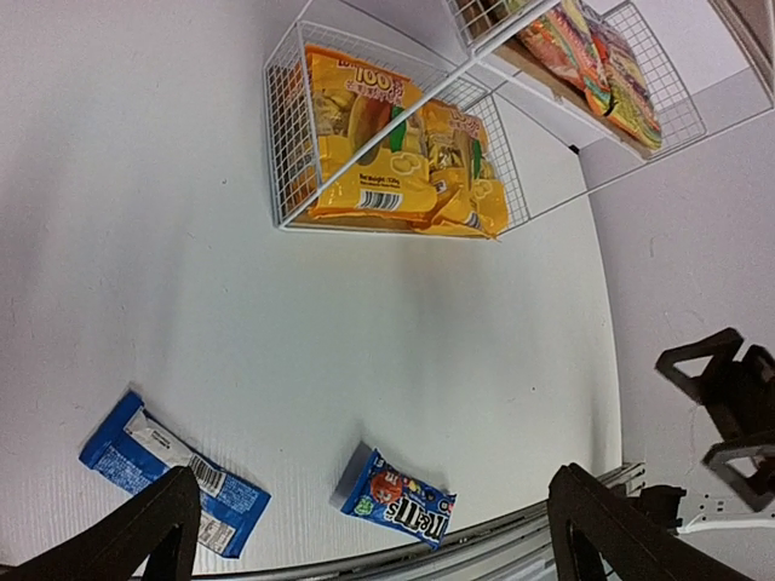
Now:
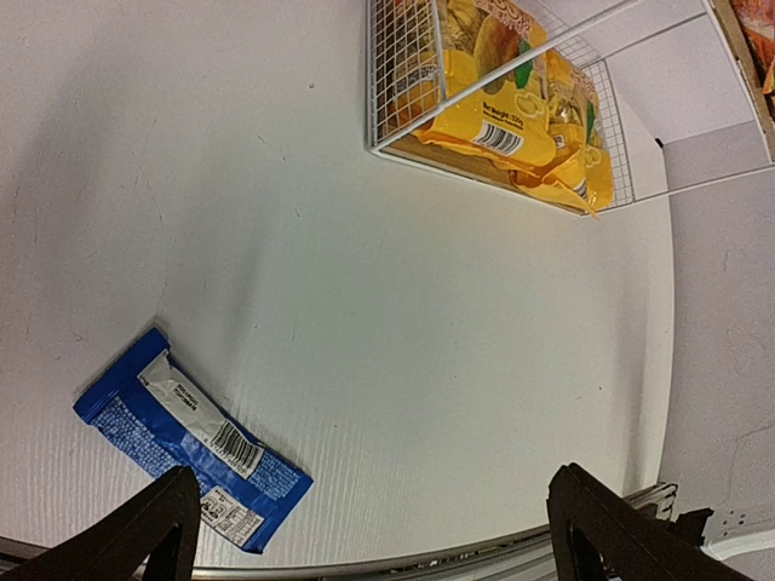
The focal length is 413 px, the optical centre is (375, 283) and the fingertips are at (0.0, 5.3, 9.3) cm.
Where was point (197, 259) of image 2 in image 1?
[155, 336]
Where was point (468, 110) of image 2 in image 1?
[346, 184]
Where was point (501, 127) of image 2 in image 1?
[379, 191]
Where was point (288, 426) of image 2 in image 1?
[244, 454]
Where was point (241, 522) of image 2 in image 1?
[217, 533]
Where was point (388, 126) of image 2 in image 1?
[288, 206]
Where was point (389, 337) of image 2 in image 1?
[316, 375]
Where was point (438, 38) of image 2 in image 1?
[313, 130]
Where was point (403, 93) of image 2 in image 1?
[295, 178]
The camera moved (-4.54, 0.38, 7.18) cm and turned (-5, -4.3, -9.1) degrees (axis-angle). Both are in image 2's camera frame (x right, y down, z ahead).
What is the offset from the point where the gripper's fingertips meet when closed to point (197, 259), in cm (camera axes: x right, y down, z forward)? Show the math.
In image 1: (155, 336)
Lens distortion: too large to triangulate
Depth by eye ≈ 22.1 cm
Right of the camera ≈ -10.2 cm
Down from the camera ≈ -1.4 cm
From the fingertips = (right, down, depth) − fingertips = (-10.2, -1.4, 22.1) − (0.0, 5.3, 9.3) = (-10.2, -6.7, 12.8) cm
Between the fingers? no
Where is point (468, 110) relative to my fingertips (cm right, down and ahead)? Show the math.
In image 1: (346, 184)
Lens distortion: too large to triangulate
Depth by eye ≈ 25.3 cm
Right of the camera ≈ 6.1 cm
Down from the camera ≈ -11.5 cm
From the fingertips = (right, down, depth) − fingertips = (6.1, -11.5, 25.3) − (0.0, 5.3, 9.3) = (6.1, -16.8, 16.0) cm
Between the fingers? no
